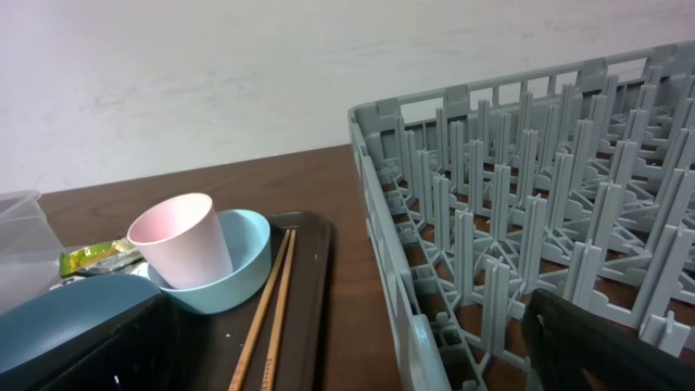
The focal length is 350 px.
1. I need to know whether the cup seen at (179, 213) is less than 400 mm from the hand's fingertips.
Yes.
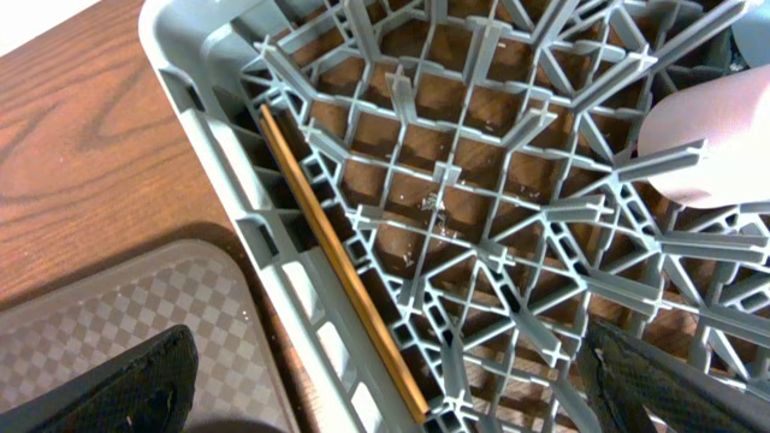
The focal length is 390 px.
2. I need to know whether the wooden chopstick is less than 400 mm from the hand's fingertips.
Yes.
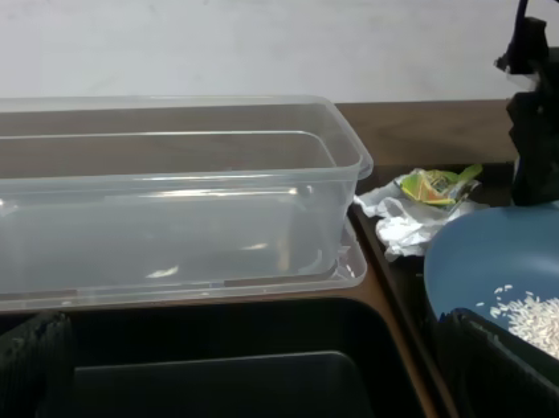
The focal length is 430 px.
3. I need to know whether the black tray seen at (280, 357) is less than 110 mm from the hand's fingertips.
No.
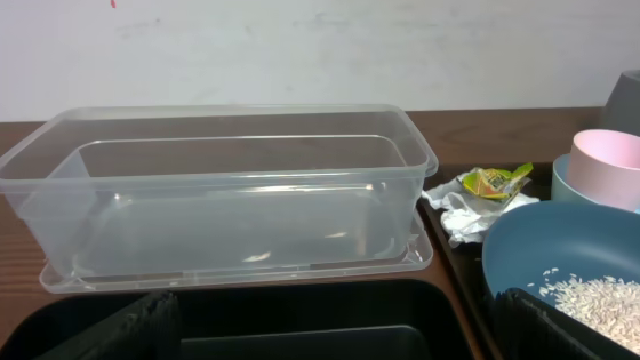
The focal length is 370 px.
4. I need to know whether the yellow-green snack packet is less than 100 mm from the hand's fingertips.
No.
